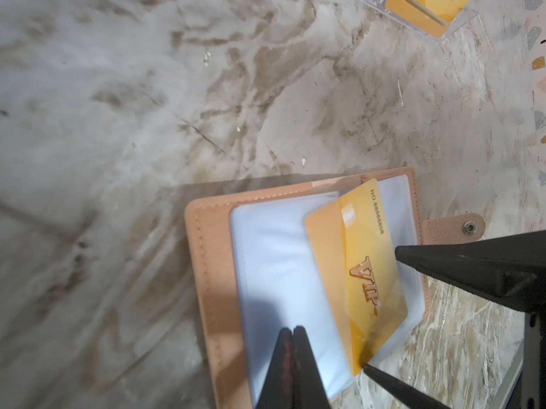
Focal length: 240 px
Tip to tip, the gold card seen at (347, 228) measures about 8 cm.
